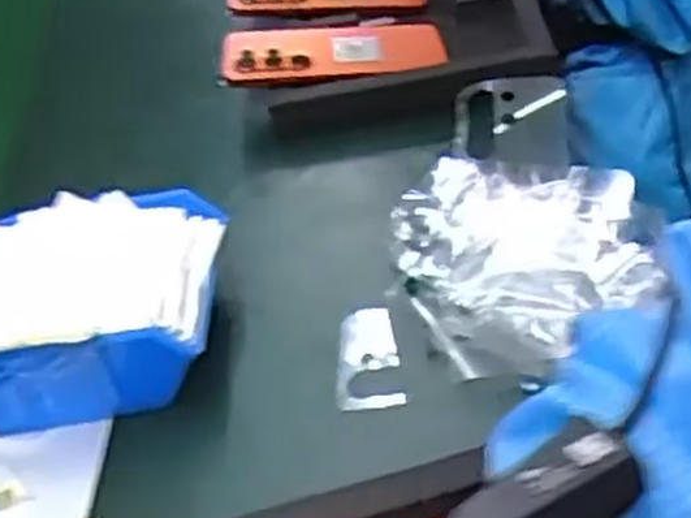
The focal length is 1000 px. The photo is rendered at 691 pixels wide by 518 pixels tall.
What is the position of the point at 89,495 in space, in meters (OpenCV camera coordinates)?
(-0.122, 0.114, 0.537)

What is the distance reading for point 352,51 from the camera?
2.525 ft

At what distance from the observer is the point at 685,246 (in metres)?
0.366

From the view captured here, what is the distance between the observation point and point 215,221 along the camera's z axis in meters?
0.608

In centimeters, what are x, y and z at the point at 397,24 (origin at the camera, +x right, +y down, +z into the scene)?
(4.2, -19.2, 81.0)

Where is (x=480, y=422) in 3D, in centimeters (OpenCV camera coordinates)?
(7.0, 8.3, 52.0)

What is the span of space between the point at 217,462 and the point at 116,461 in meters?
0.051

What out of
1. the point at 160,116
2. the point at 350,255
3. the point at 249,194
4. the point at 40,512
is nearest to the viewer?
the point at 40,512

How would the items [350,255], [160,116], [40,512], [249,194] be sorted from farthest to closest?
1. [160,116]
2. [249,194]
3. [350,255]
4. [40,512]

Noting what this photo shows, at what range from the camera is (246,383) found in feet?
1.936

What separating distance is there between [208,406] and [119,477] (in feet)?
0.192

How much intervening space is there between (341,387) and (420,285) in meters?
0.077

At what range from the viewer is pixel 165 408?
0.575 meters

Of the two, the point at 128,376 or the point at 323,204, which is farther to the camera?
the point at 323,204

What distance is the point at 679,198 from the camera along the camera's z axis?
0.933 metres

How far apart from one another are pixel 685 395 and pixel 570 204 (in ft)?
0.930

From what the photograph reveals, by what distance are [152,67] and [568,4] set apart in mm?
382

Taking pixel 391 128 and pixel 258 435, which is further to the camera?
pixel 391 128

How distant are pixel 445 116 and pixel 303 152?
0.351 ft

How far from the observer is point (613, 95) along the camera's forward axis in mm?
919

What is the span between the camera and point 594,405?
344mm

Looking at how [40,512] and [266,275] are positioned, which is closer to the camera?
[40,512]

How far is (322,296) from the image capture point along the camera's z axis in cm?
62.5
